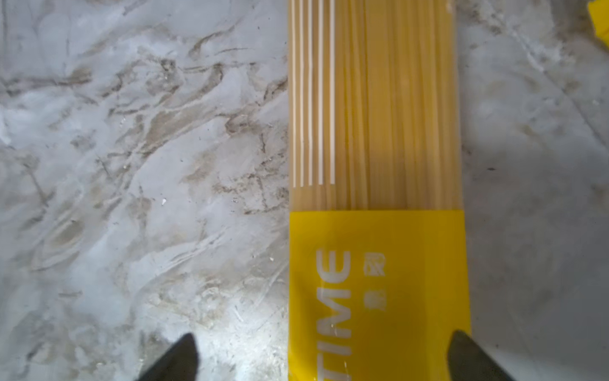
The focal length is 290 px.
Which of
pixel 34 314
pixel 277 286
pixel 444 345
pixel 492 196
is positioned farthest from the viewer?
pixel 34 314

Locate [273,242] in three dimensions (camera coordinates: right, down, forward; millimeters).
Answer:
(-16, 26, 159)

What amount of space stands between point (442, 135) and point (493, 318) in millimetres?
83

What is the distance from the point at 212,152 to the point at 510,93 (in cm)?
16.2

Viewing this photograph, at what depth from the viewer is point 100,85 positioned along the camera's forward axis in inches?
7.87

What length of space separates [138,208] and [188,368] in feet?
0.400

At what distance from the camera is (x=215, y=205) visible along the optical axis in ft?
0.559

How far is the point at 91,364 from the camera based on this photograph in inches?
7.32

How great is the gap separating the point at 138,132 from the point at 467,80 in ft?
0.639

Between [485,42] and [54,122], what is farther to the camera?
[54,122]

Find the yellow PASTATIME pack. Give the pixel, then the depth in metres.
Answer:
(376,108), 0.119 metres

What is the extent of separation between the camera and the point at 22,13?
0.738 ft

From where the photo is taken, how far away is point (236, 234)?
0.543 feet

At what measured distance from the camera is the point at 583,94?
0.123 m

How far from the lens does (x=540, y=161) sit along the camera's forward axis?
0.126 m

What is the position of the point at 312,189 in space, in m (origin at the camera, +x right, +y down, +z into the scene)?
(0.004, 0.000, 0.129)

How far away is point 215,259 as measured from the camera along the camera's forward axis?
0.550 feet

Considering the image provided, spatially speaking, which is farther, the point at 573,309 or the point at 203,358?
the point at 203,358
